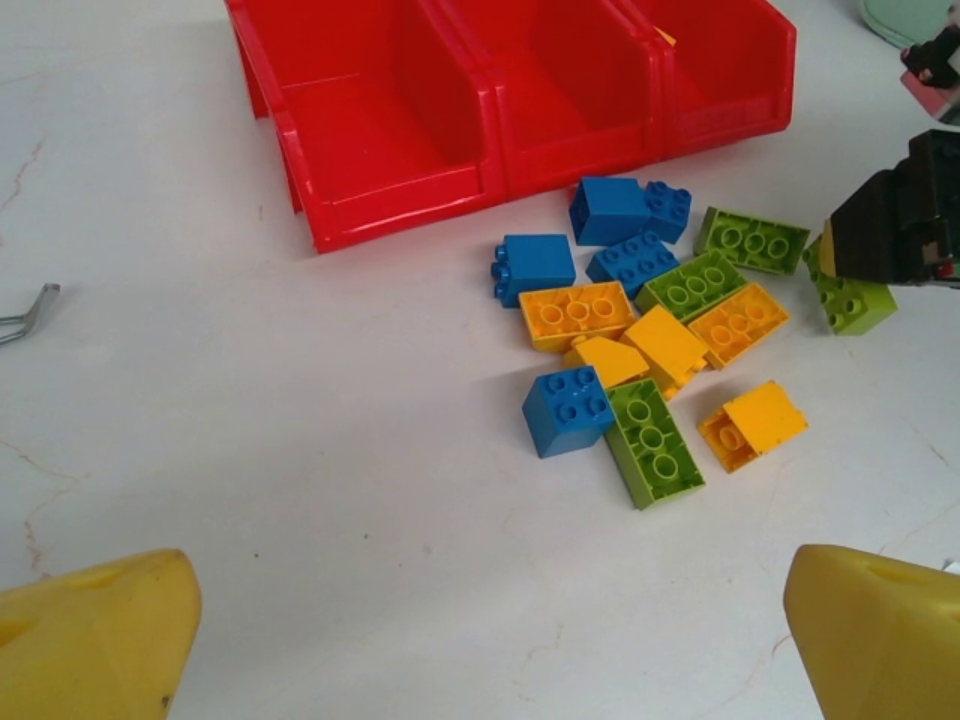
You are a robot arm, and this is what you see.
Input: Would it be a mistake to describe the yellow lego seen at (755, 423) as being to the left of the small blue plastic brick seen at (567, 413) in this photo?
Output: Yes
Input: From the camera's view, which side of the gripper is the lime-green plastic brick seen at (657, 468) on, right or left?
Output: Right
Input: To guard the small blue plastic brick seen at (567, 413) against a sideways collision with the yellow lego seen at (755, 423), on which side of the small blue plastic brick seen at (567, 413) should a bumper go, left or right?
Output: Right
